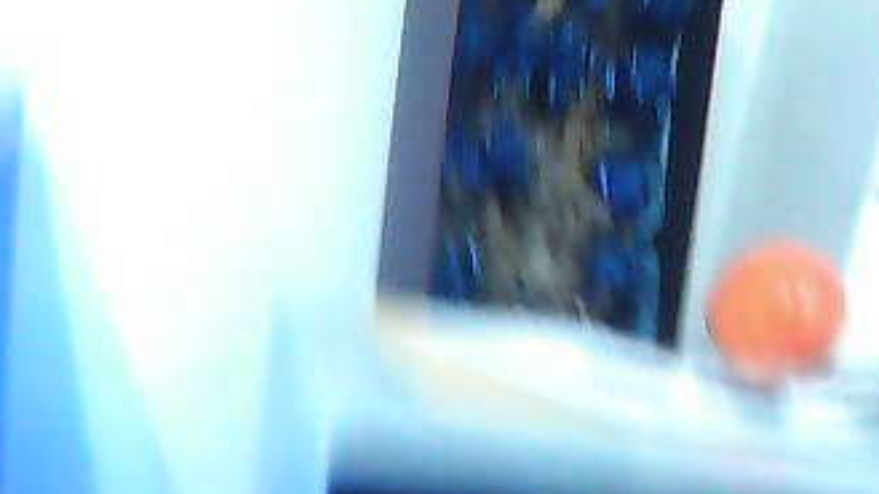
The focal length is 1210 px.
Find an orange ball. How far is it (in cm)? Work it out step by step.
Location: (776, 305)
Edge pixels: (717, 287), (838, 336)
Size in pixels = sqrt((838 - 717)^2 + (336 - 287)^2) = 131 px
Physical size ≈ 7.1 cm
Distance = focal length * physical size / size in pixels = 1210 * 7.1 / 131 = 65.6 cm
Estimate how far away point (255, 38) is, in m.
0.946
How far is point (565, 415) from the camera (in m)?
0.493
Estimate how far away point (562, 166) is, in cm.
92.5
